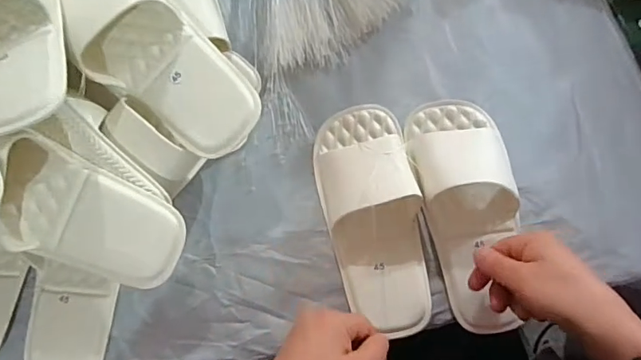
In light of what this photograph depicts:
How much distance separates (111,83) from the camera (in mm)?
468

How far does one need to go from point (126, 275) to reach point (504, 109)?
0.42 m

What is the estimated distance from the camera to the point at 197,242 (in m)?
0.50

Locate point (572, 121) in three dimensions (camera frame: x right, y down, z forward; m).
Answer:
(0.271, -0.063, 0.514)

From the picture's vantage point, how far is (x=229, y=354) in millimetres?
477

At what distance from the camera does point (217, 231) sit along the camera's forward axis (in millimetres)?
503

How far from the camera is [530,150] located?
511mm

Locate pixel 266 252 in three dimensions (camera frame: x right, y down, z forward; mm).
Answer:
(-56, 75, 495)

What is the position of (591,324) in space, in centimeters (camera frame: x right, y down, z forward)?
(19.8, 10.6, 35.0)

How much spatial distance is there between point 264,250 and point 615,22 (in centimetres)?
47.1

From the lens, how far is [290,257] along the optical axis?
1.617ft

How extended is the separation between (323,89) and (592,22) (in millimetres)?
318

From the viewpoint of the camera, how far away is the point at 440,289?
0.48 m

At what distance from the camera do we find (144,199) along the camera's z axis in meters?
0.44

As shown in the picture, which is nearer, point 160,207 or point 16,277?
point 160,207

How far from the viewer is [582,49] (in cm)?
53.5

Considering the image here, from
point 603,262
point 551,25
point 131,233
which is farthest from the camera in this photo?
point 551,25

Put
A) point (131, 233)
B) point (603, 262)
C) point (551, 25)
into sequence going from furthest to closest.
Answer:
point (551, 25), point (603, 262), point (131, 233)

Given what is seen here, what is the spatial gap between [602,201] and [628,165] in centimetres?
5.1

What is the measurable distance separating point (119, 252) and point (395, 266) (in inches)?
10.15

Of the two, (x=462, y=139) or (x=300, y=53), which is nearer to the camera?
(x=462, y=139)

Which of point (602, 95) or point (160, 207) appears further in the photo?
point (602, 95)

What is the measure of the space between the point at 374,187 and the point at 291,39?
0.20 meters
